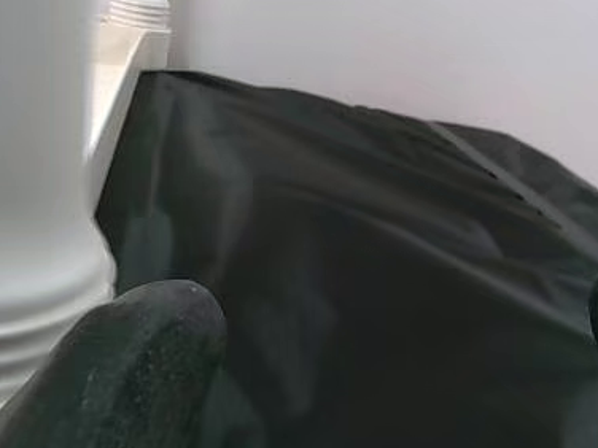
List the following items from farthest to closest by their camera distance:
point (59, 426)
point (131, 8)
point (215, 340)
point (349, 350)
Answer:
point (131, 8) > point (349, 350) > point (215, 340) > point (59, 426)

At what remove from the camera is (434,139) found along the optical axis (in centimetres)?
59.7

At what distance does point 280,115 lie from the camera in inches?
21.04

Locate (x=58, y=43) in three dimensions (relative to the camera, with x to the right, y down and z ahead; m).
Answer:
(-0.045, -0.034, 0.125)

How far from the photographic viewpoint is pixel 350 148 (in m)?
0.503

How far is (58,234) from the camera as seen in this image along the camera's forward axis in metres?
0.136

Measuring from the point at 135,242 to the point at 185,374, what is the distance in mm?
180

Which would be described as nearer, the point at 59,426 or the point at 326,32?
the point at 59,426

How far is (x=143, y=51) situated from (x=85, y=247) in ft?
1.538

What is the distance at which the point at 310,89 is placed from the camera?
24.57 inches

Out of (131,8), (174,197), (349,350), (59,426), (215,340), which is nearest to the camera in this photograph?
(59,426)

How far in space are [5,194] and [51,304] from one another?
0.079 feet

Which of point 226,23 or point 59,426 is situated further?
point 226,23

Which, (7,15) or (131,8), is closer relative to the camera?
(7,15)

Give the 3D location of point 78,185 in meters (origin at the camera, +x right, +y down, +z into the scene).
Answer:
(-0.047, -0.008, 0.142)

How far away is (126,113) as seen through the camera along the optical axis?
1.489 feet

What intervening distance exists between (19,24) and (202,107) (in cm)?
39.2

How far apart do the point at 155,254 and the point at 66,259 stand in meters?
0.113

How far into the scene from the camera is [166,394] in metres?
0.078

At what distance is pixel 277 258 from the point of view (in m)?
0.274

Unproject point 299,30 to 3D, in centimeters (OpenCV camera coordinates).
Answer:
(0.2, -18.1, 60.7)

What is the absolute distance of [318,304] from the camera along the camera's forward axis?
239mm

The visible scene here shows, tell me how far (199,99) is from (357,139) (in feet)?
0.425
